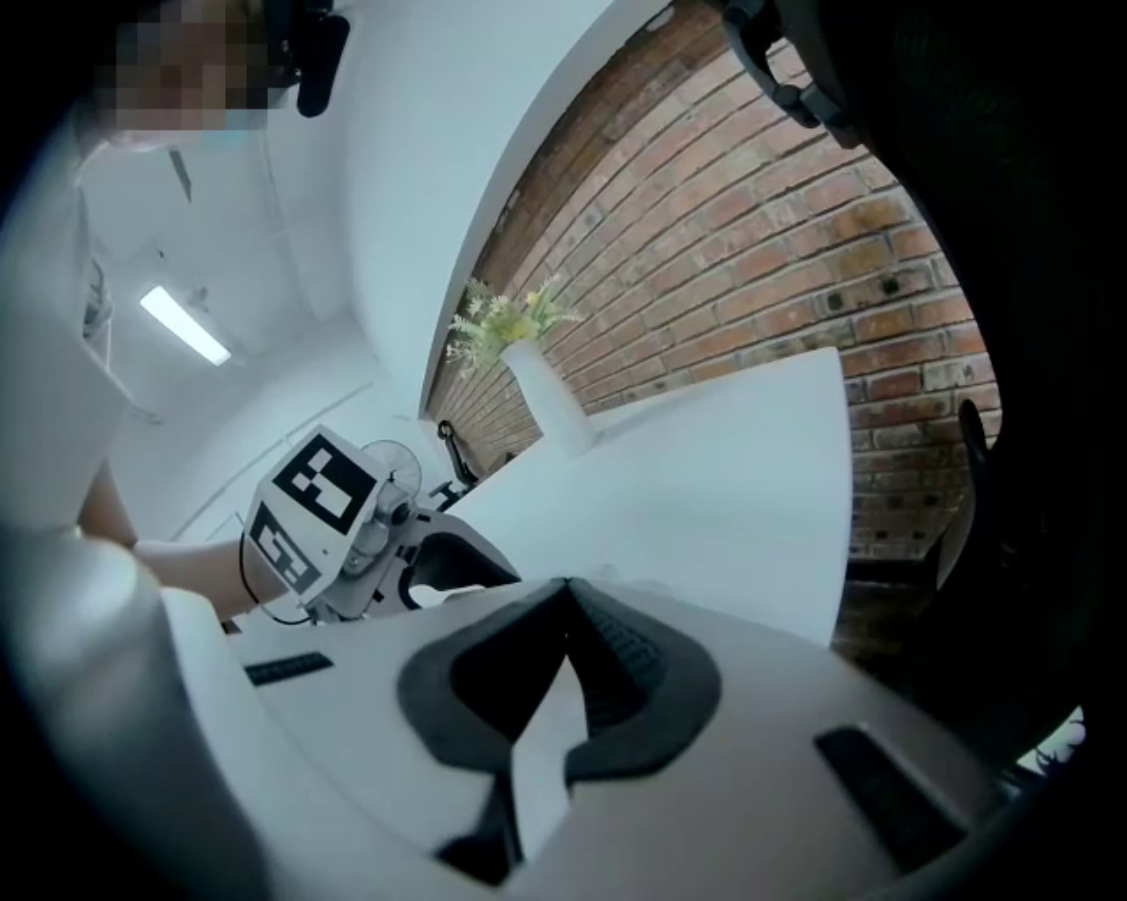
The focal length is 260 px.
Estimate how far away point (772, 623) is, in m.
0.095
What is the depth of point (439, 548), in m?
0.205
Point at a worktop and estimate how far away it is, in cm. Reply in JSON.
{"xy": [721, 476], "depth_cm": 21.7}
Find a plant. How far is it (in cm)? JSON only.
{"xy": [504, 317], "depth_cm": 43.2}
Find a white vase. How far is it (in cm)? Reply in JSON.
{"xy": [552, 400], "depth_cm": 47.2}
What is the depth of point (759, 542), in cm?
13.9
